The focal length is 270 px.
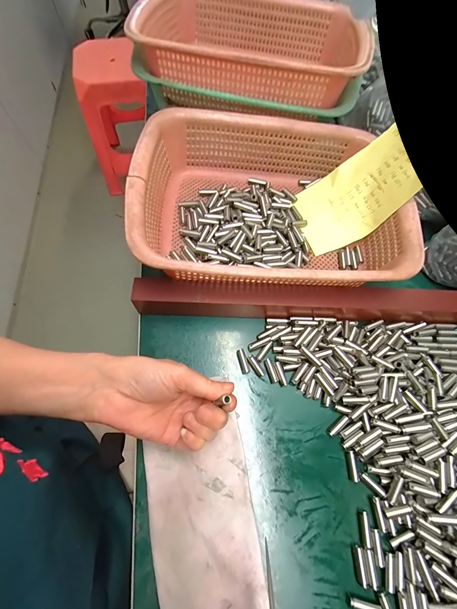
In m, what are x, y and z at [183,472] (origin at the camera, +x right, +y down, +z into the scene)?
(-0.040, 0.148, 0.242)

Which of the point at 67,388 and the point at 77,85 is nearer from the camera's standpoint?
the point at 67,388

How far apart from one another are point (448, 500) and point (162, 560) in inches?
9.54

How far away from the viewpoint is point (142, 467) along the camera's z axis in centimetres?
24.2

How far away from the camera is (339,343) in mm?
283

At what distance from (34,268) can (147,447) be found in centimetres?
156.9

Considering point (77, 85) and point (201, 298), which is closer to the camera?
point (201, 298)

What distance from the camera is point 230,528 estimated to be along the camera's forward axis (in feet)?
0.749

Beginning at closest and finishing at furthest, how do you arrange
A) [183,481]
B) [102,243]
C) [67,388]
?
[67,388] < [183,481] < [102,243]

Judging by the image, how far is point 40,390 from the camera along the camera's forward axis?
21.6 cm

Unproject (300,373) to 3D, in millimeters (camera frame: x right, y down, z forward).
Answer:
(73, 70, 278)

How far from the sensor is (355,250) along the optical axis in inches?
13.58

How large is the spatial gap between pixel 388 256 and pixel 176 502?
0.319 metres

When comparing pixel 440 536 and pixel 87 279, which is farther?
pixel 87 279

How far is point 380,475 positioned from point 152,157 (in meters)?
0.387

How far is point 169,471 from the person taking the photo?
0.241 m

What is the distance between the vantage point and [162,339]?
0.294m

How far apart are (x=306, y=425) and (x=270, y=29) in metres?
0.578

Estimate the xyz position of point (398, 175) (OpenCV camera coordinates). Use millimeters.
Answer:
(191, -144, 308)

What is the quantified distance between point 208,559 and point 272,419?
11.9 centimetres

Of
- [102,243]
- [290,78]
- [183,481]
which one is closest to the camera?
[183,481]

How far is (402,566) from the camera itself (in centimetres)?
22.2

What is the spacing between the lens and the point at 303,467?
0.830ft
